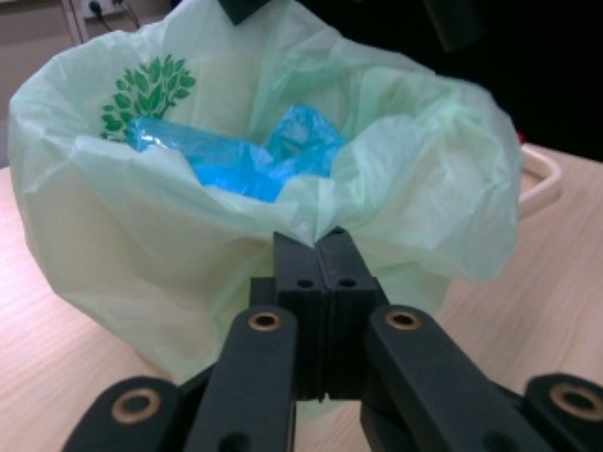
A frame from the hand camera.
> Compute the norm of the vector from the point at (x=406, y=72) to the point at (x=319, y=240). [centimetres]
13.2 cm
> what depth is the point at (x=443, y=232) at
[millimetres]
140 mm
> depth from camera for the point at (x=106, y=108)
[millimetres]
196 mm
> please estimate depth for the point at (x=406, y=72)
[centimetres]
20.8 cm
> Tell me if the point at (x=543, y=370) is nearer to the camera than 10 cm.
no
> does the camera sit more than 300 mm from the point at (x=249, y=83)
no
